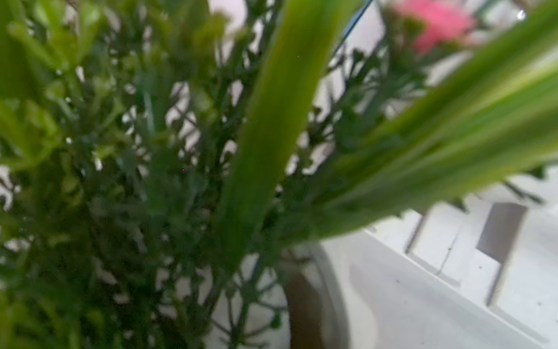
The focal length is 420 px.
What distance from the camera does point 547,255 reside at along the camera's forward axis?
0.631 feet

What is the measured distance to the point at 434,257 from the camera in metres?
0.179

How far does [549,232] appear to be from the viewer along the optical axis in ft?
0.650

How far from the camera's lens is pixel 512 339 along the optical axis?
0.604ft

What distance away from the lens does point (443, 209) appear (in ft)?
0.622

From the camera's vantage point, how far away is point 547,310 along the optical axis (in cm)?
18.1
